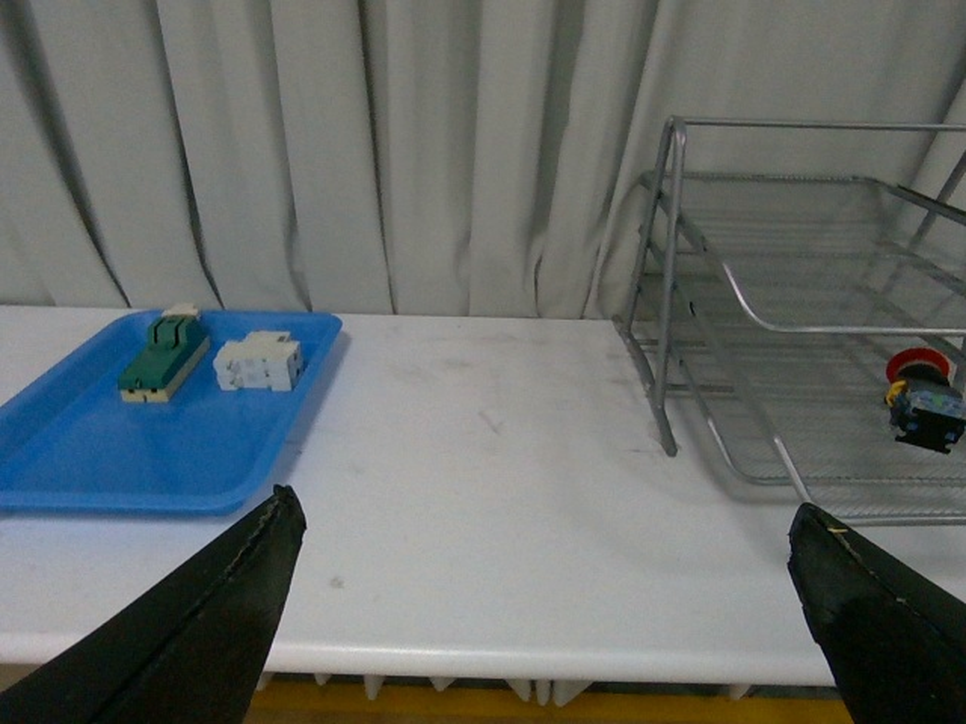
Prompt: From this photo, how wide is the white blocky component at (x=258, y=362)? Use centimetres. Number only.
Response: 8.4

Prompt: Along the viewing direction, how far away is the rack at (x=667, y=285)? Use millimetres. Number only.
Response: 538

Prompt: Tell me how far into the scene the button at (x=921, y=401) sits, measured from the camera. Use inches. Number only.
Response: 15.4

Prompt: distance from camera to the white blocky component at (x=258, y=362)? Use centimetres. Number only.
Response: 58.5

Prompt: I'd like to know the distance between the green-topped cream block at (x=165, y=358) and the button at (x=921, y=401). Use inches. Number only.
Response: 25.2

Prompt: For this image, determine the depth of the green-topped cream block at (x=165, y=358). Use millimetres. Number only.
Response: 598

